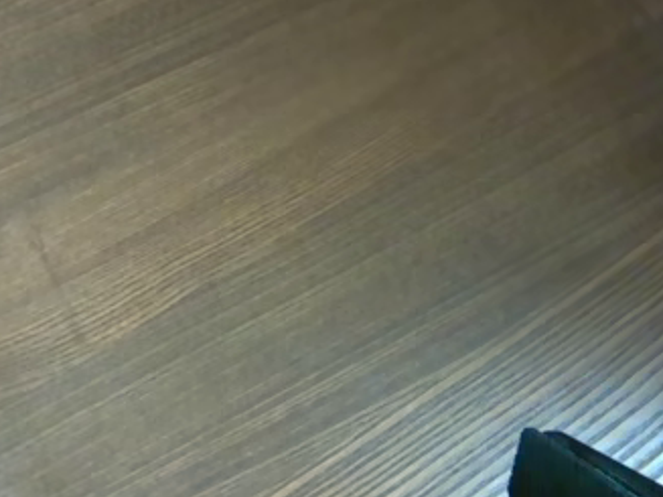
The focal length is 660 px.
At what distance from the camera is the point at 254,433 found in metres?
0.37

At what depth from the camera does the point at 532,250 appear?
1.417 ft

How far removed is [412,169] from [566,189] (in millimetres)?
99

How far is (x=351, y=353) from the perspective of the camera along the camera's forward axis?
1.282 ft

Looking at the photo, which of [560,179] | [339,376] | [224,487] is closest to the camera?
[224,487]

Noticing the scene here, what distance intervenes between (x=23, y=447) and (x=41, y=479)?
0.02 m

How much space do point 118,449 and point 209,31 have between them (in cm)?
27.2

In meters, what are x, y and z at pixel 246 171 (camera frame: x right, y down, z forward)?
(-0.054, -0.048, 0.409)

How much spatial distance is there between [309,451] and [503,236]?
178 mm

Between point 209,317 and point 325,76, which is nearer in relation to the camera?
point 209,317

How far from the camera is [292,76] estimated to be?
1.425 ft

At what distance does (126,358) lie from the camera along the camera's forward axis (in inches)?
14.31

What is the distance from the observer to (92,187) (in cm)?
38.6

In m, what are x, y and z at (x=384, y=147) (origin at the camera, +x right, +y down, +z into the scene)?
(0.032, -0.065, 0.433)

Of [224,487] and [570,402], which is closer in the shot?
[224,487]

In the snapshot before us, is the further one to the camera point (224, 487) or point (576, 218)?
point (576, 218)

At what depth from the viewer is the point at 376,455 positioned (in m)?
0.38

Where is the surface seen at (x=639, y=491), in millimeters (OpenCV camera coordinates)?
(33, 26, 80)

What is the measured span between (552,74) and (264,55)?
0.644 ft

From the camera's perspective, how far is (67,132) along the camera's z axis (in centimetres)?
39.2

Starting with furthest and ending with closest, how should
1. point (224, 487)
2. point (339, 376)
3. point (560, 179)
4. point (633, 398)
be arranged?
point (560, 179), point (633, 398), point (339, 376), point (224, 487)

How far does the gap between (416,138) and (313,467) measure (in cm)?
21.3

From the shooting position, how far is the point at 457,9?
474 millimetres
